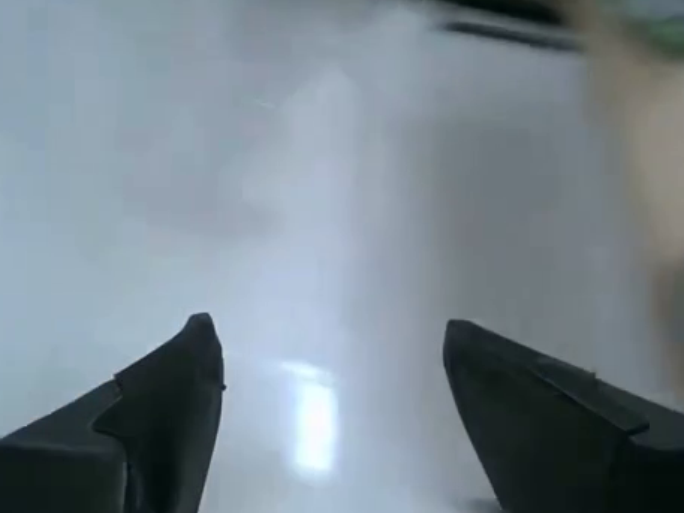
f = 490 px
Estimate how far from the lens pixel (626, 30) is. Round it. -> 26 centimeters.
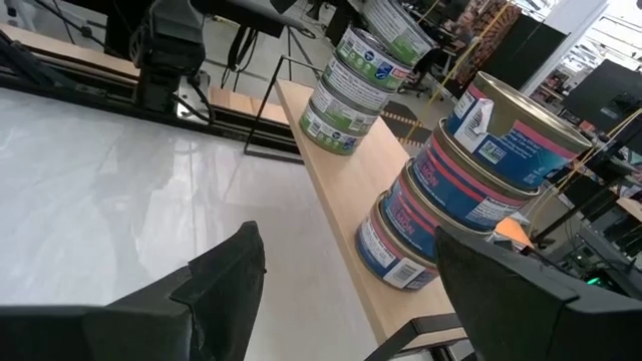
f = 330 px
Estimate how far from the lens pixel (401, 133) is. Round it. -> 324 centimeters.
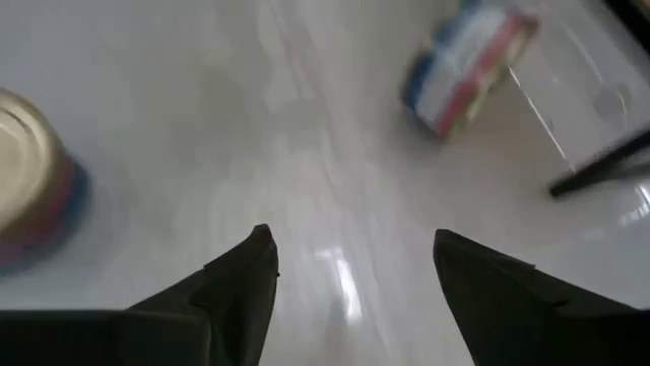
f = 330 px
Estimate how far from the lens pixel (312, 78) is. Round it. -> 25 centimeters.
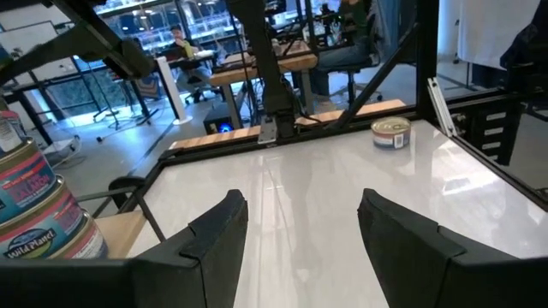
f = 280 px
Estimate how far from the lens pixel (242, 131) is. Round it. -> 89 centimeters.
